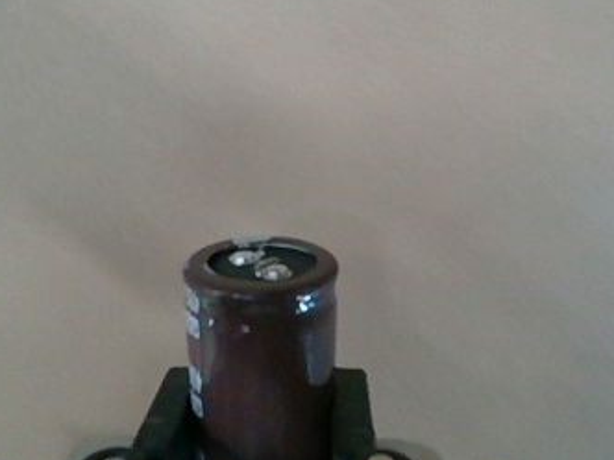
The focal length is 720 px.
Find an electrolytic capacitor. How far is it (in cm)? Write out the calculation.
Position in the image: (259, 399)
Endpoints: (191, 405), (331, 405)
Size in pixels = 331 - 191 = 140 px
Physical size: about 2.7 cm
Distance = focal length * physical size / size in pixels = 720 * 2.7 / 140 = 13.9 cm
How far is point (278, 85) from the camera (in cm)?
20.2
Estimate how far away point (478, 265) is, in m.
0.209
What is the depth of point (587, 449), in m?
0.218
